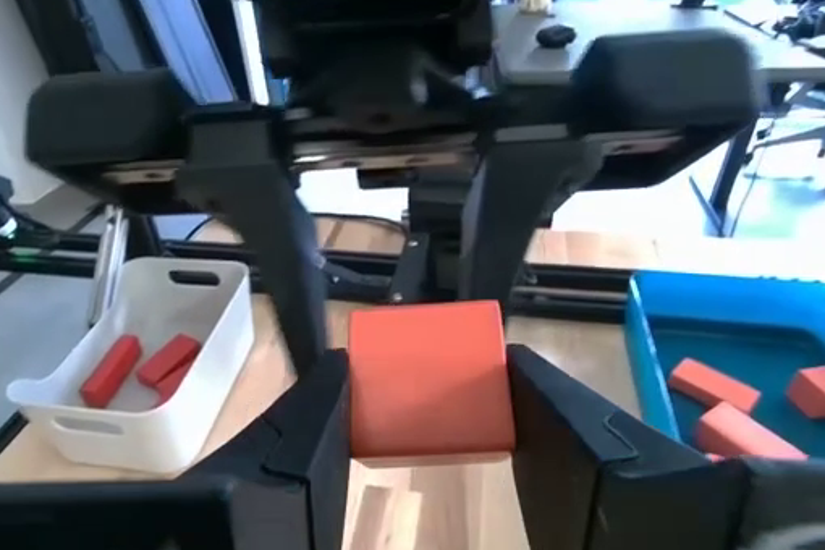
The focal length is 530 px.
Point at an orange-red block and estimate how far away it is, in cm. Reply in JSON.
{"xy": [432, 410], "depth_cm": 10.0}
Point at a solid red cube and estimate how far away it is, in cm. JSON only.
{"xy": [824, 393], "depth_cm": 41.2}
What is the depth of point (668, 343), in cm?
50.6
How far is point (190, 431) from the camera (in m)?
0.413
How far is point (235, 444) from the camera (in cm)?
6.7
